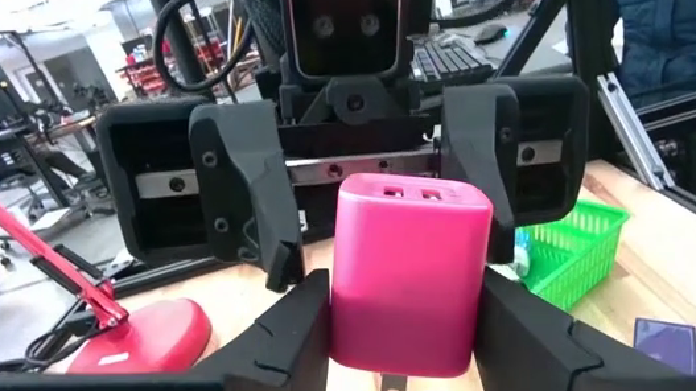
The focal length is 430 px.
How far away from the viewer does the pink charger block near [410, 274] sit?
About 8.7 centimetres.
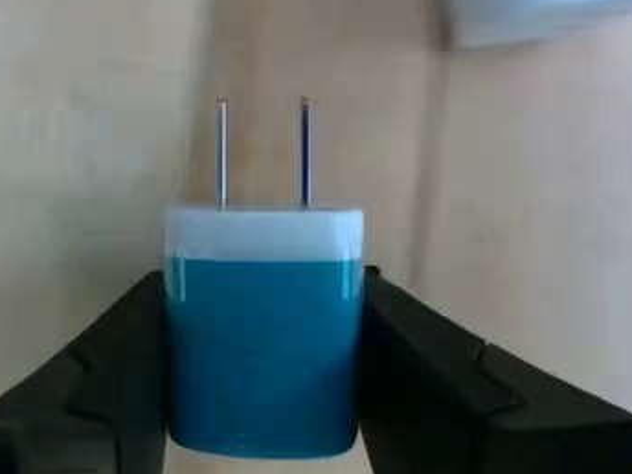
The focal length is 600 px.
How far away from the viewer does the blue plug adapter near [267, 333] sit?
About 9.1 centimetres.
